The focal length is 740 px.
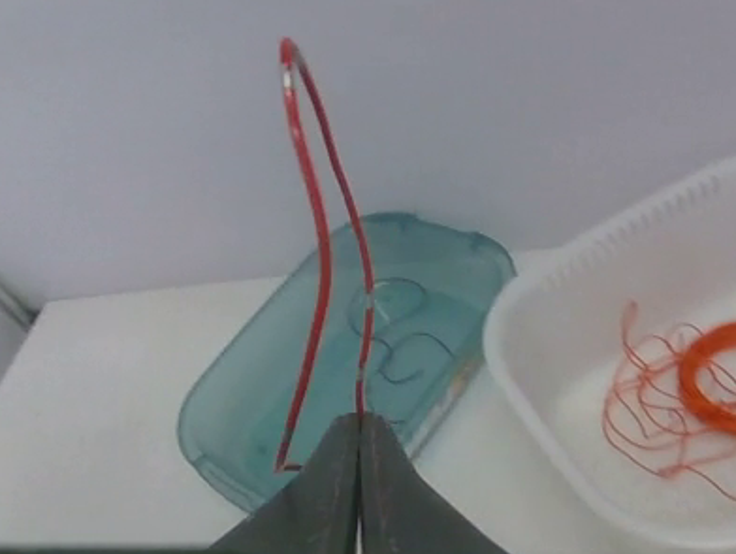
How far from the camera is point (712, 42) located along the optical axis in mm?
655

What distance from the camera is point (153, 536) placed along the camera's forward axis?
0.757 metres

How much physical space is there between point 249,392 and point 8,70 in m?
0.437

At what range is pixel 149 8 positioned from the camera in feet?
2.387

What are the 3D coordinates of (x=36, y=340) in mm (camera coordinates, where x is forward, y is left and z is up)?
(1073, 490, -94)

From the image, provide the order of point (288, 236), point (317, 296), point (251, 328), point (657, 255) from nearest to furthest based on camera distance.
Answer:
point (657, 255)
point (251, 328)
point (317, 296)
point (288, 236)

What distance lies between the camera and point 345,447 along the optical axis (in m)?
0.117

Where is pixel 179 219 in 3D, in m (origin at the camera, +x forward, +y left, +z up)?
(0.942, 0.239, 0.072)

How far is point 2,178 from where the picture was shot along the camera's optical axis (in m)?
0.938

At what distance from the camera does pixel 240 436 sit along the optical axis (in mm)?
794

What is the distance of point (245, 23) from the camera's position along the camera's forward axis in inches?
28.40

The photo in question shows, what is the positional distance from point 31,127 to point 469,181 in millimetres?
511

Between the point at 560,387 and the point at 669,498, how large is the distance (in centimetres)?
14.1

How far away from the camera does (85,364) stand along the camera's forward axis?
0.995 metres

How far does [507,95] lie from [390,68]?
11.6 cm

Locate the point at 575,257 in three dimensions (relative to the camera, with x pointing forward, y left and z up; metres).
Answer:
(0.650, -0.182, 0.016)

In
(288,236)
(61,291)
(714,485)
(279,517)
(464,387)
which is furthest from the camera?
(61,291)

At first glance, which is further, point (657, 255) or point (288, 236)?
point (288, 236)

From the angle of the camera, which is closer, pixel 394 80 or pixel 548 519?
pixel 548 519

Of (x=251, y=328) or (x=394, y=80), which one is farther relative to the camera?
(x=251, y=328)

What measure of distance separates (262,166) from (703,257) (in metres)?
0.476

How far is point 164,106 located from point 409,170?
27.5cm

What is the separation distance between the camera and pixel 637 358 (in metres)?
0.708
